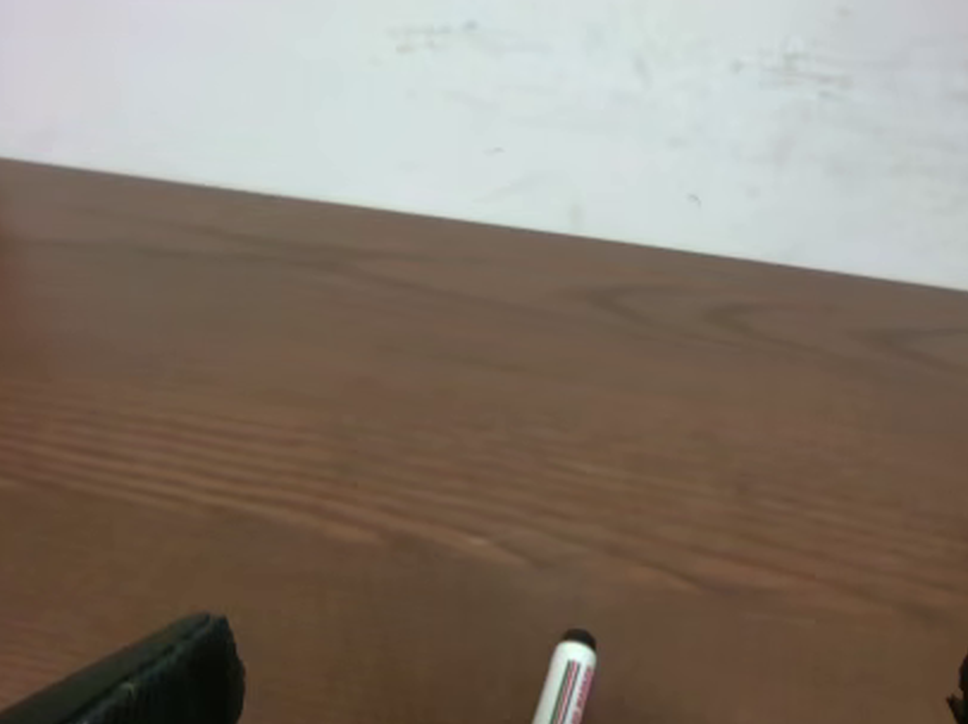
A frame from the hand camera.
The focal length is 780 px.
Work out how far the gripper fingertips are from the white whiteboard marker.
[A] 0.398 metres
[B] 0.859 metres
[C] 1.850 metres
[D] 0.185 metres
D
